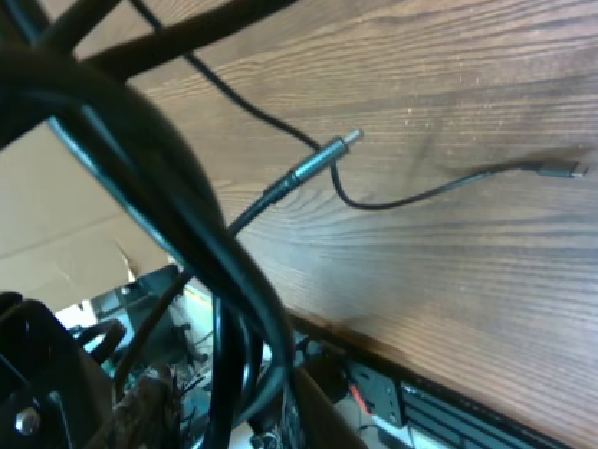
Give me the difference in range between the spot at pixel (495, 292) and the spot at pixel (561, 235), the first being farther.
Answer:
The camera's distance to the spot at pixel (495, 292) is greater than its distance to the spot at pixel (561, 235) by 6.2 centimeters.
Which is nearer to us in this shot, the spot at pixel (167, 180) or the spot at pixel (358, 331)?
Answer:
In this photo, of the spot at pixel (167, 180) and the spot at pixel (358, 331), the one closer to the camera is the spot at pixel (167, 180).
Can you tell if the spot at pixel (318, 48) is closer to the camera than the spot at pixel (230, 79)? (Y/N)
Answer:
Y
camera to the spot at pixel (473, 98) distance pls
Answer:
The estimated depth of the spot at pixel (473, 98) from the camera is 35.8 centimeters.
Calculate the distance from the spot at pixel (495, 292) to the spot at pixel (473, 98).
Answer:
Measured in 3D, the distance from the spot at pixel (495, 292) to the spot at pixel (473, 98) is 16.1 centimeters.
